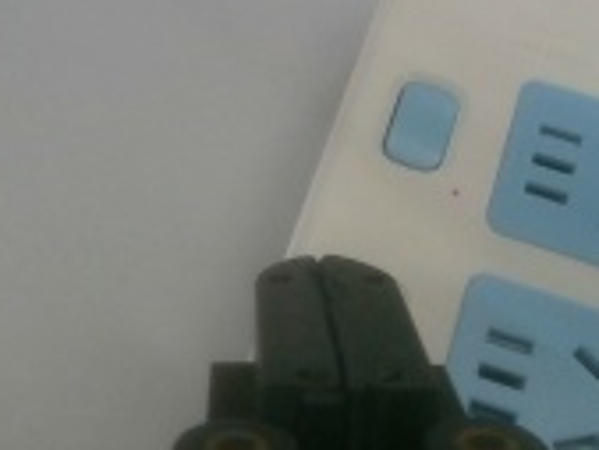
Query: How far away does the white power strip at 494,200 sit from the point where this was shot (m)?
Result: 0.142 m
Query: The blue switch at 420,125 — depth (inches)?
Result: 5.8 in
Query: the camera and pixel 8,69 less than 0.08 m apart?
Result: no
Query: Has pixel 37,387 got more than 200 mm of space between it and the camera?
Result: no
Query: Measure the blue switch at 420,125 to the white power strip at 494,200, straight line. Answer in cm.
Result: 2.0 cm
